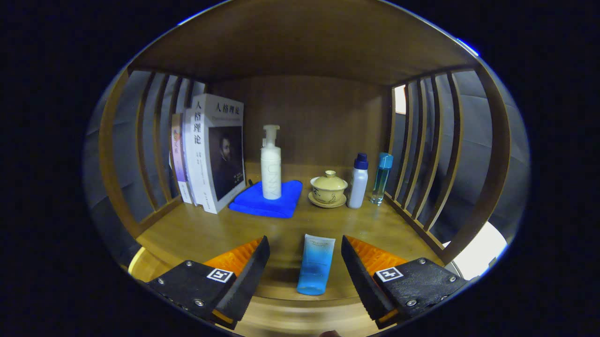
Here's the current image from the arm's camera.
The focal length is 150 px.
Which has the larger distance to the camera, the blue cap at (x=386, y=162) or the countertop at (x=197, y=234)? blue cap
Along the viewing direction, how far away is the folded blue cloth at (x=265, y=203)? [cm] 30.0
What is the direct line distance between the white pump bottle at (x=271, y=163) and the blue tube at (x=315, y=265)? [cm] 23.6
Which sits closer to the camera, the spot at (x=313, y=114) or the blue tube at (x=315, y=265), in this frame? blue tube at (x=315, y=265)
